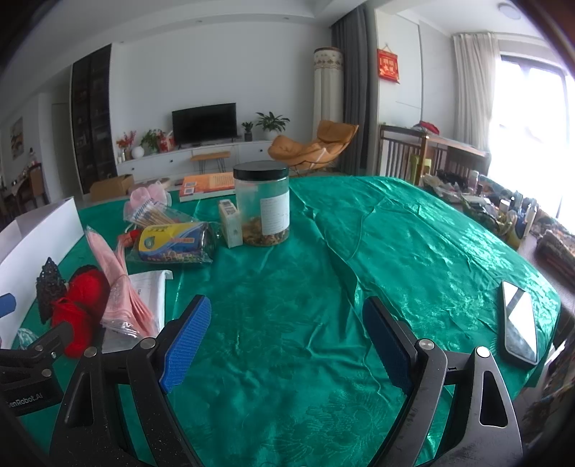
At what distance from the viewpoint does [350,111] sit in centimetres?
265.3

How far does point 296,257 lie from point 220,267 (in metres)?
0.081

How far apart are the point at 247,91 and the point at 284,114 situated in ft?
2.206

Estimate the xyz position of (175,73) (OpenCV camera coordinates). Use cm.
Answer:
(-160.2, -241.7, 226.6)

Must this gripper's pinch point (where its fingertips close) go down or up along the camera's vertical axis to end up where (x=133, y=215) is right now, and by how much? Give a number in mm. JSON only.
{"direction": "up", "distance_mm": 69}

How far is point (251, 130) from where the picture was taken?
298.7 cm

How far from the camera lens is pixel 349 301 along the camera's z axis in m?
0.184

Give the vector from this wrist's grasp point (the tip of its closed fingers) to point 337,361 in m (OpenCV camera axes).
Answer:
(0.034, 0.046, 0.004)

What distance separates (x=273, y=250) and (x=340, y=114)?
3245 millimetres

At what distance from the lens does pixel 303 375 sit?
12.4 cm

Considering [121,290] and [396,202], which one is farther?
[396,202]

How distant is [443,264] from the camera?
0.754 feet

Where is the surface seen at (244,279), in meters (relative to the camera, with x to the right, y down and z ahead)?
(-0.040, 0.037, 0.208)

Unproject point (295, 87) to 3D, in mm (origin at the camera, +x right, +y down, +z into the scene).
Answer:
(141, -2272, 2769)

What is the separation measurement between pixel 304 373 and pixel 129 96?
3.943 meters

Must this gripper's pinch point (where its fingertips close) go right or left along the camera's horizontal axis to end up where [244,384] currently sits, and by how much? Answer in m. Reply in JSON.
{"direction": "left", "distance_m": 0.027}

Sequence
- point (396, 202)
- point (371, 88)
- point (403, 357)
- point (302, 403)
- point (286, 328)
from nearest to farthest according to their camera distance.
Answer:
point (403, 357), point (302, 403), point (286, 328), point (396, 202), point (371, 88)

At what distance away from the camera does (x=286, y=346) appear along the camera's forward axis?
14.5 centimetres

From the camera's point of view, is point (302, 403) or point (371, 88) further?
point (371, 88)

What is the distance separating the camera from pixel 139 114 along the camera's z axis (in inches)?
96.94

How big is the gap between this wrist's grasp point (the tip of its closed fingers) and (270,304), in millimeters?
57

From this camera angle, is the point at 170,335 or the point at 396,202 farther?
the point at 396,202

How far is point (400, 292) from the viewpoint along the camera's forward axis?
0.630 feet

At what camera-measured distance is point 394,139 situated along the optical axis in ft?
7.531

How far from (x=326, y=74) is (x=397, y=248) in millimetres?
3216

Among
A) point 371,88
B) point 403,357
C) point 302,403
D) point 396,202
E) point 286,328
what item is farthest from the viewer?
point 371,88

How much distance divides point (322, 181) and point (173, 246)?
37.9 cm
